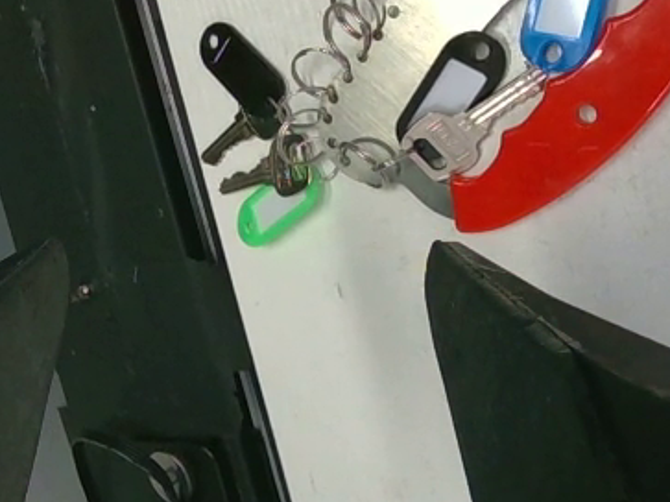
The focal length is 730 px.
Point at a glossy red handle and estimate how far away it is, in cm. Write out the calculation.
Position in the image: (650, 47)
Opposite edges: (577, 69), (641, 125)
Apparent size = √((641 - 577)² + (125 - 69)²) = 85 px
Real size ≈ 2.5 cm
Depth = focal length · real size / apparent size = 730 · 2.5 / 85 = 21.5 cm
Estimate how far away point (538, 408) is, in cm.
9.2
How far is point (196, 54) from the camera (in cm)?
31.6
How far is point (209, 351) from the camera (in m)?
0.35
